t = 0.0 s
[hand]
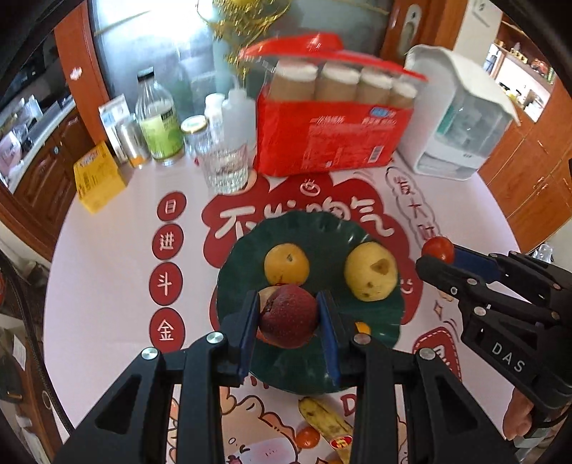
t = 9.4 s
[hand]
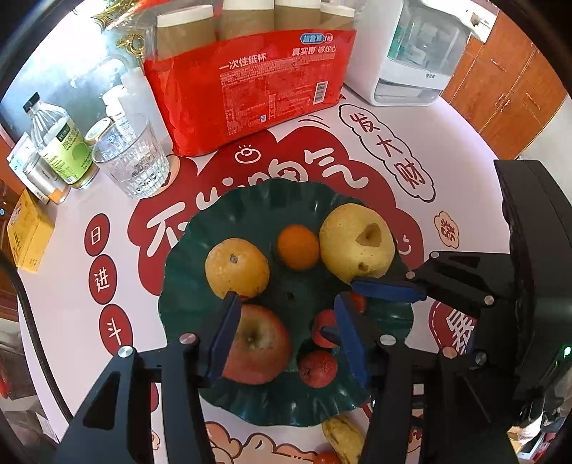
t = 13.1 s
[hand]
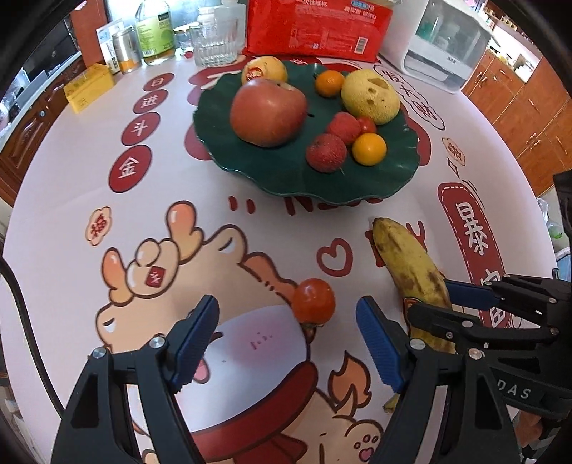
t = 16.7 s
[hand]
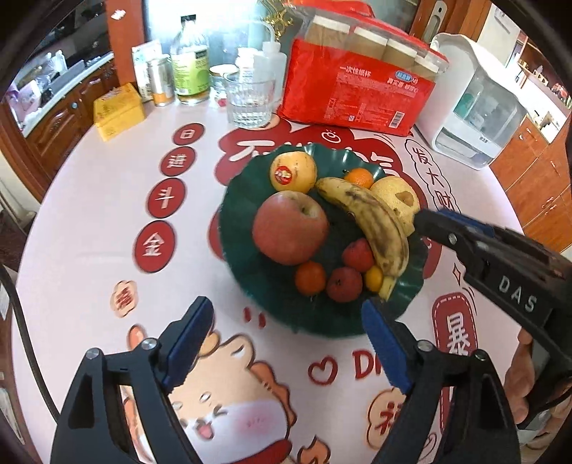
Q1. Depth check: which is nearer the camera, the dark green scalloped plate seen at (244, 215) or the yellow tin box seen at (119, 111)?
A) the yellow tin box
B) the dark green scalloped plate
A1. B

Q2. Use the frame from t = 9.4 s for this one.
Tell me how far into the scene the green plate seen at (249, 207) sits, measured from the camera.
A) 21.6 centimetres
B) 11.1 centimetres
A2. A

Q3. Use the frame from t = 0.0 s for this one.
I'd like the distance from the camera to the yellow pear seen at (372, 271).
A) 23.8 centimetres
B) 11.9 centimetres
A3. A

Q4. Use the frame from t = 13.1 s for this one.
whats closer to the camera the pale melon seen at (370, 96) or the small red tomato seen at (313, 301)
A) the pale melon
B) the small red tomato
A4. B

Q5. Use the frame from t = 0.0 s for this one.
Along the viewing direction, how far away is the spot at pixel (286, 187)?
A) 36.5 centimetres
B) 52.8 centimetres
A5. A

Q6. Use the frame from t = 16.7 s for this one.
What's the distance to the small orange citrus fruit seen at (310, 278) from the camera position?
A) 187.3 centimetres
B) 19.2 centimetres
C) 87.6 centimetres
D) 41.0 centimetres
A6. B

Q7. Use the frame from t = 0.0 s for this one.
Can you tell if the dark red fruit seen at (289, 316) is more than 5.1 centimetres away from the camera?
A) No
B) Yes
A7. B

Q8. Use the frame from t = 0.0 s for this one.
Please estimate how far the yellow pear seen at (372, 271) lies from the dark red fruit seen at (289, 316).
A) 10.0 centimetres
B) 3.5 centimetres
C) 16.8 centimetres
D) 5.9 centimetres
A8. C

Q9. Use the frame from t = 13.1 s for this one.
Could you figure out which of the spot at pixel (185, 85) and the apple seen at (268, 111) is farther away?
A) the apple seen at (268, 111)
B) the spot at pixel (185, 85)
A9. B

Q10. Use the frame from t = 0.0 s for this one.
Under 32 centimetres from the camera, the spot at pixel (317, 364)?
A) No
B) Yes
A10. B

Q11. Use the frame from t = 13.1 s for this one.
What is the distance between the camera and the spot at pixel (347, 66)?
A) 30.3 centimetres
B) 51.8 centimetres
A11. A

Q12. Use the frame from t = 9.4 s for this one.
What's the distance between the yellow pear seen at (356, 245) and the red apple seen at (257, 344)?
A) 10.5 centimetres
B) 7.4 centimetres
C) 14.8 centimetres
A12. A

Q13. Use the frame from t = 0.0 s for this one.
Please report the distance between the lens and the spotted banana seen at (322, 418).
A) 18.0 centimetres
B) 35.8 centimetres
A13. A

